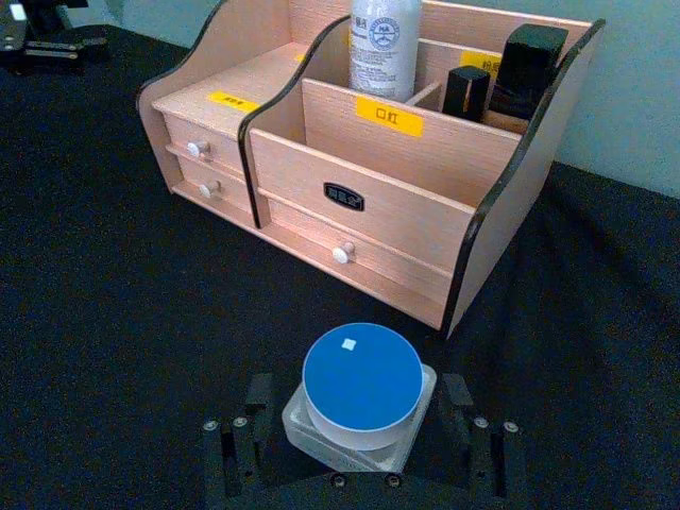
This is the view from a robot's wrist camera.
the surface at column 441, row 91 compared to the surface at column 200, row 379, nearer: The surface at column 200, row 379.
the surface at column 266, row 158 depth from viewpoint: 11.2 inches.
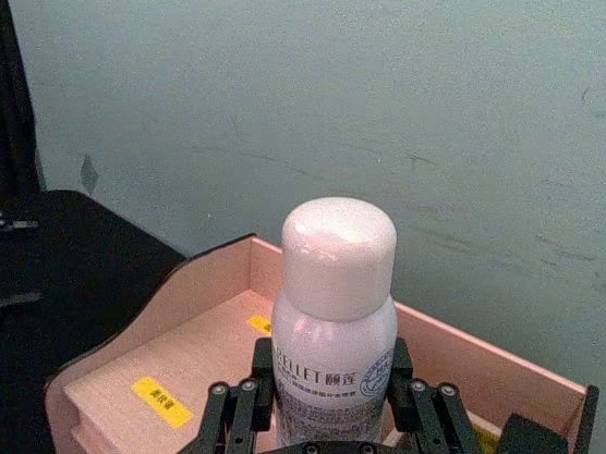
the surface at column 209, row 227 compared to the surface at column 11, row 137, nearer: The surface at column 209, row 227.
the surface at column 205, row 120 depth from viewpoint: 20.4 inches.
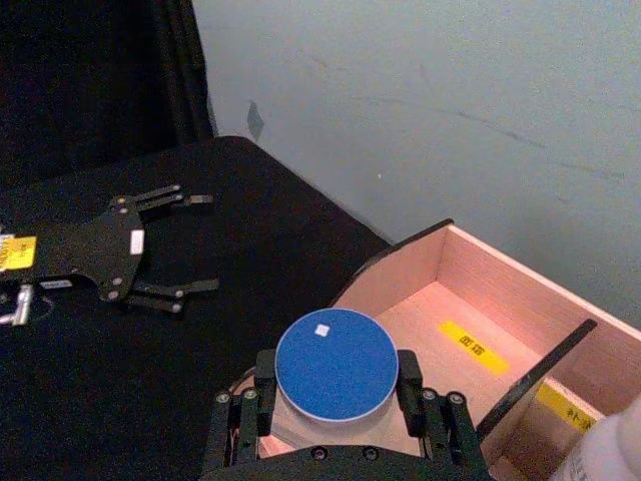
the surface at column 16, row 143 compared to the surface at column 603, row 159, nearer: The surface at column 603, row 159.
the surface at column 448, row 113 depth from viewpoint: 14.0 inches.
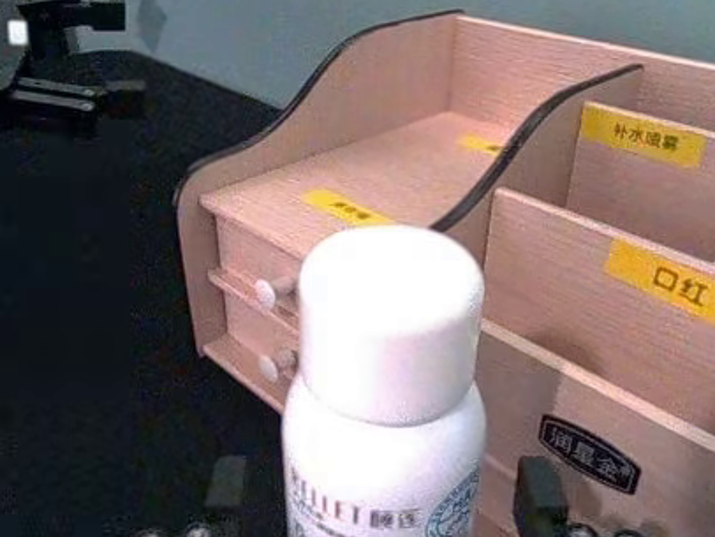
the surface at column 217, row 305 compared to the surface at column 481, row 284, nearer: The surface at column 481, row 284.
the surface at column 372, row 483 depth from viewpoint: 5.3 inches.
